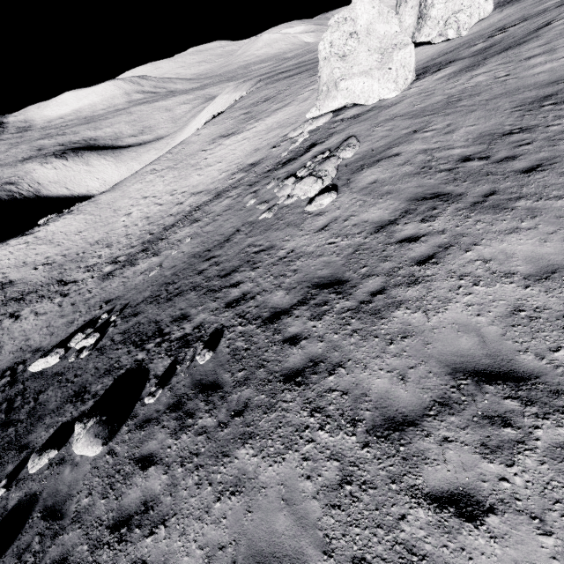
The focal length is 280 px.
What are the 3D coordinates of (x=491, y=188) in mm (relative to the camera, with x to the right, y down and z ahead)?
(5688, -2551, 7664)

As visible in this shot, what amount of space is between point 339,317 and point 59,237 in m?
41.7

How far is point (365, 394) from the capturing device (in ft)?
16.6

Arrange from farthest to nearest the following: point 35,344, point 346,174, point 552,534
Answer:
1. point 35,344
2. point 346,174
3. point 552,534

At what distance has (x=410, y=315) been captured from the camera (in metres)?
5.86

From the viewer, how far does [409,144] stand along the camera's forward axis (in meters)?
11.8

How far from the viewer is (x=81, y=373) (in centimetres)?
1120

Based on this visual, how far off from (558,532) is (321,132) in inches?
855

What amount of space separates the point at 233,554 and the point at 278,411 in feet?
7.02

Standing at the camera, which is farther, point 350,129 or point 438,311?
point 350,129

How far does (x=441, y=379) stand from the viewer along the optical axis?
15.4ft

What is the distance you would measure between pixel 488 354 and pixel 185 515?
5807mm

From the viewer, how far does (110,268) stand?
76.3 ft

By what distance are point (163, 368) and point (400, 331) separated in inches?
271

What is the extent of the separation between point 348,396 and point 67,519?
6.47 m

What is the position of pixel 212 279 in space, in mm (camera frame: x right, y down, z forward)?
(-2871, -91, 11703)

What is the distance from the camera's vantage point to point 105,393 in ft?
29.9

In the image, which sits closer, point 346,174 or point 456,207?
point 456,207

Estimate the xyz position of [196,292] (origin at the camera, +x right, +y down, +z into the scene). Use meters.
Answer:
(-3.49, 0.42, 11.58)

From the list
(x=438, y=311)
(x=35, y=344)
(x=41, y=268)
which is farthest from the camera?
(x=41, y=268)

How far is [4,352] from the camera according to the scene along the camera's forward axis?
61.0ft

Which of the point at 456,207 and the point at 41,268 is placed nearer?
the point at 456,207

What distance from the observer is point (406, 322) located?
19.0 ft
